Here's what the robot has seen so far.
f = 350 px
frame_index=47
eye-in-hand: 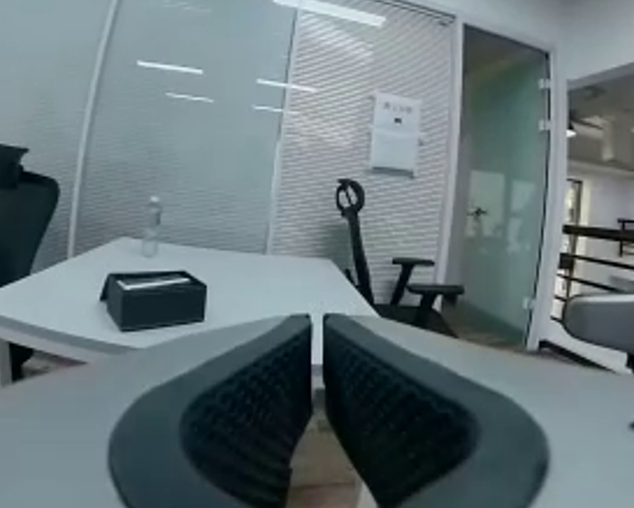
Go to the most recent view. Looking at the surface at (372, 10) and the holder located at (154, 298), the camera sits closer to the holder located at (154, 298).
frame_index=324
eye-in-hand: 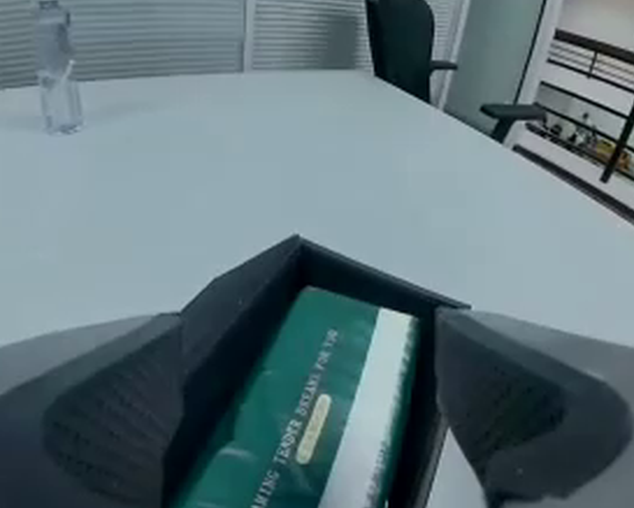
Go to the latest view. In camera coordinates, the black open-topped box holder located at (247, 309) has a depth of 0.20 meters.
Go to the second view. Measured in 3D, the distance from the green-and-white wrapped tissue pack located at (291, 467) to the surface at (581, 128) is 3.12 meters.
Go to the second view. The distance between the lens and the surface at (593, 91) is 1.97 meters.
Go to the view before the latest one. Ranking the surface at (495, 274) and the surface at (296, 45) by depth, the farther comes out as the surface at (495, 274).
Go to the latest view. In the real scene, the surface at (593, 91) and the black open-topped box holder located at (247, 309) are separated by 2.94 meters, point to point.
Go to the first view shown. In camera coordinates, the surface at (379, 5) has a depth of 1.81 meters.
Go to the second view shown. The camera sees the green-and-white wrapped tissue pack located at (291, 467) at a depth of 0.14 meters.
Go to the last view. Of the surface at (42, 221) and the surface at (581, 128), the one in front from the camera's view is the surface at (42, 221).
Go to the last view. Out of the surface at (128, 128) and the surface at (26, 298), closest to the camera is the surface at (26, 298).
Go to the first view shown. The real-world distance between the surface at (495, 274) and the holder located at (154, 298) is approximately 2.55 meters.
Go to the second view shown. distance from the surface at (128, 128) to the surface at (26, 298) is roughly 0.35 meters
